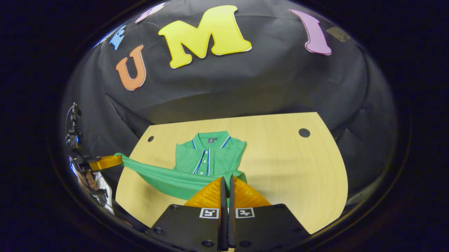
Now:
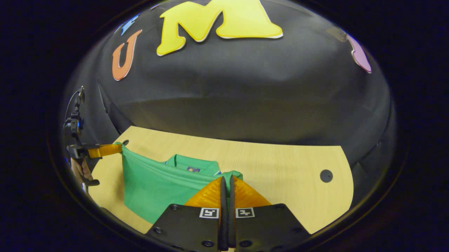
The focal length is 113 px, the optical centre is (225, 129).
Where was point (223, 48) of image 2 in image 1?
[218, 60]
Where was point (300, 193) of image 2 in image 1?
[285, 142]
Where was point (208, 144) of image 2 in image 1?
[218, 122]
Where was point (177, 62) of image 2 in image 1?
[189, 72]
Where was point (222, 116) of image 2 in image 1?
[224, 102]
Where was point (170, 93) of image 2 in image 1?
[187, 93]
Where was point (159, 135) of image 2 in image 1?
[180, 125]
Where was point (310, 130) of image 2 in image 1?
[285, 102]
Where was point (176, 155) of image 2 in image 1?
[199, 133]
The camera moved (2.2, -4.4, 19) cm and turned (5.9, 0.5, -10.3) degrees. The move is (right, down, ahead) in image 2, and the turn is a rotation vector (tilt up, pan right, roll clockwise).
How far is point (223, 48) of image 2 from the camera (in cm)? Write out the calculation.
Match in image 1: (218, 60)
Lens distortion: too large to triangulate
Estimated depth ≈ 19.0 cm
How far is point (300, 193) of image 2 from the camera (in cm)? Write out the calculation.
Match in image 1: (285, 142)
Lens distortion: too large to triangulate
Estimated depth ≈ 18.9 cm
